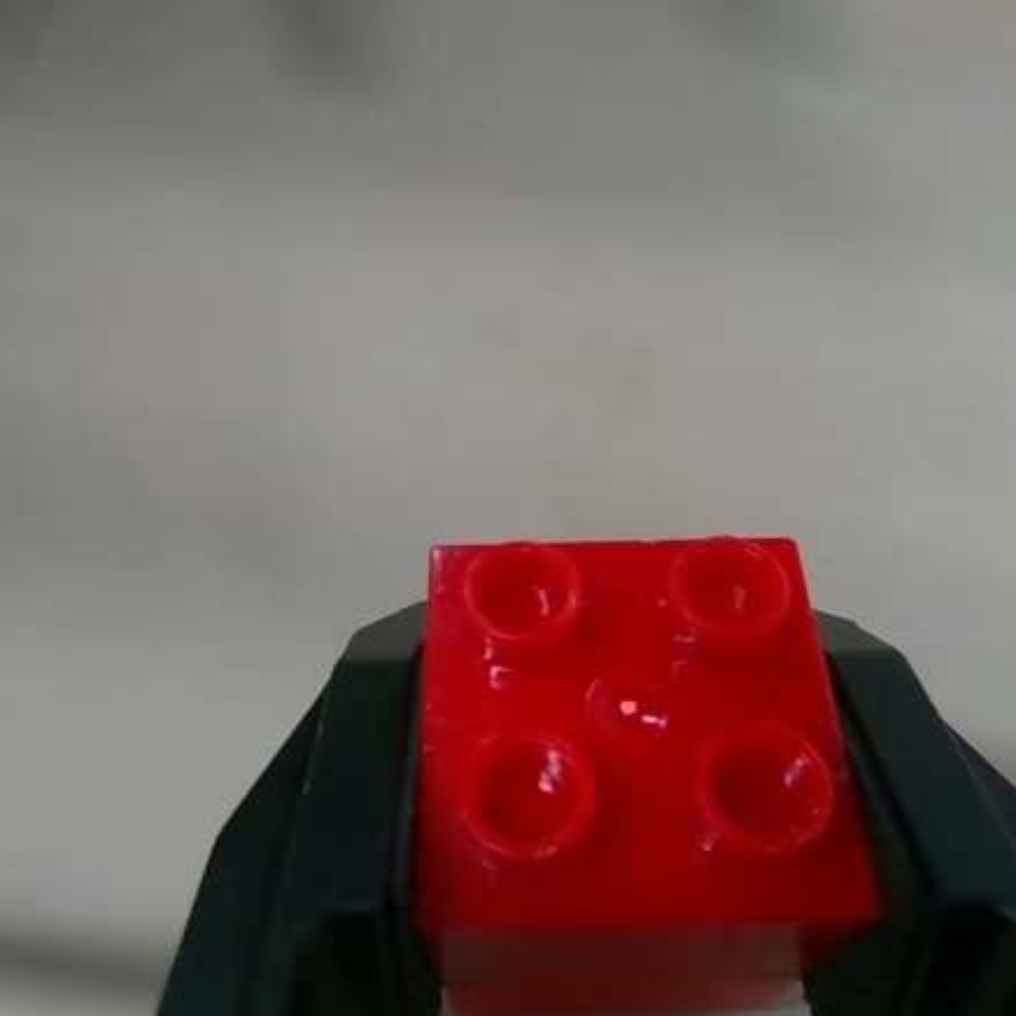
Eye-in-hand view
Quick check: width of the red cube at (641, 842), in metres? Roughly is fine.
0.03 metres.
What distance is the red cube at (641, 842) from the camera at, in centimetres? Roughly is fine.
6 centimetres.
